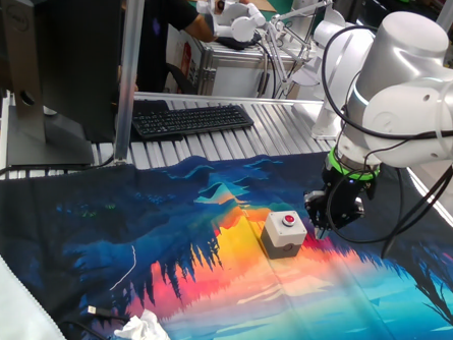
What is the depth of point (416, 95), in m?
0.510
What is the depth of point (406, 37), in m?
0.612
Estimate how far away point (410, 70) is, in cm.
60.3
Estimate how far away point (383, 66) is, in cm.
65.0
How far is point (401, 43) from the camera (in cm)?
61.7
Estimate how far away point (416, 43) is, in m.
0.605
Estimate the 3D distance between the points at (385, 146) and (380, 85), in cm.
15.1
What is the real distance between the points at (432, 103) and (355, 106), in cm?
22.3
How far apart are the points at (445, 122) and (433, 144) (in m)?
0.029
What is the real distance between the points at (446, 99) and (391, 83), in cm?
17.1
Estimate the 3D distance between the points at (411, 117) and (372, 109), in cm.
5.6
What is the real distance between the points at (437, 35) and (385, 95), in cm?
14.1
